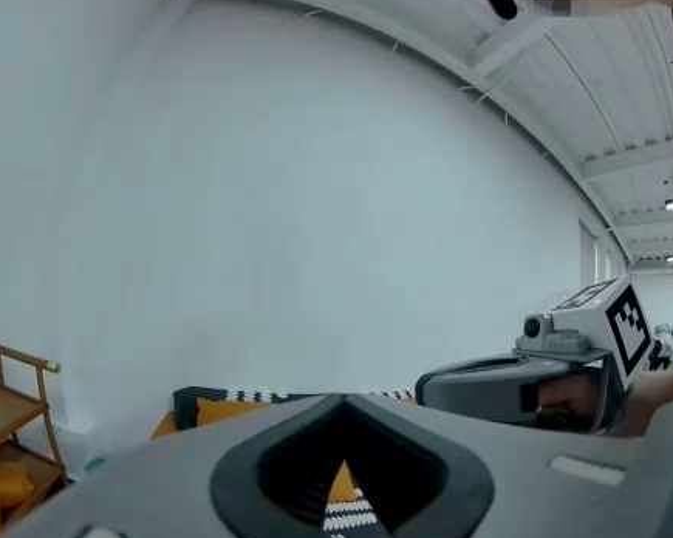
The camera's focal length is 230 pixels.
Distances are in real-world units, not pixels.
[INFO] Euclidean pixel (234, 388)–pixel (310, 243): 68 cm
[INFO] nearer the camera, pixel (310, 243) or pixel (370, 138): Pixel (310, 243)
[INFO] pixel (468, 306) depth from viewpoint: 121 cm
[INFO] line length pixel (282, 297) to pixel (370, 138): 98 cm
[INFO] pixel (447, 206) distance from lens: 130 cm
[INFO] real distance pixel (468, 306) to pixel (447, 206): 60 cm
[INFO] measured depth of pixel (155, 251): 80 cm
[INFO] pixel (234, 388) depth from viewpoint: 82 cm
